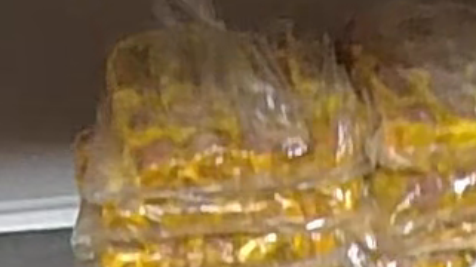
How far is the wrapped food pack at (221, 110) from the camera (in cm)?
55.2
